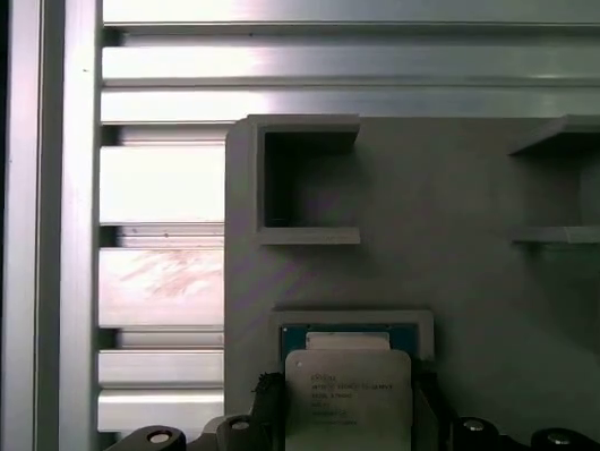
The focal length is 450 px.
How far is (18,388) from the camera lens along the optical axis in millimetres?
178

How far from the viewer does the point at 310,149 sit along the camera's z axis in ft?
0.516

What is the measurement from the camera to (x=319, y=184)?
170 millimetres

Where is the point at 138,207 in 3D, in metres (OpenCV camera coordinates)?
(-0.063, -0.007, 0.179)

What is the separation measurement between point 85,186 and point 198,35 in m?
0.075

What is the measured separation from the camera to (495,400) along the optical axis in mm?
166

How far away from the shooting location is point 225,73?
0.178 metres

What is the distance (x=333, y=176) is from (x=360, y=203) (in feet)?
0.048

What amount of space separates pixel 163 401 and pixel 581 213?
176 millimetres

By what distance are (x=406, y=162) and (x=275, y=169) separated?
5.1 centimetres

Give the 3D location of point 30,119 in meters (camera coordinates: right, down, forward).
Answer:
(-0.106, -0.042, 0.179)

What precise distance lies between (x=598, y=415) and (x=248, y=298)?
0.139m

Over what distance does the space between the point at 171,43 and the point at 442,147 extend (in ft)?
0.378

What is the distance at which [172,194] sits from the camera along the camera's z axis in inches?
7.01

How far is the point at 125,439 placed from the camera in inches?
4.33

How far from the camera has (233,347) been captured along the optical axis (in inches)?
6.68

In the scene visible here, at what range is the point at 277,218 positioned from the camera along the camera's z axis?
0.155m

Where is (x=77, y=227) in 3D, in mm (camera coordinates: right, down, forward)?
(-87, 1, 179)
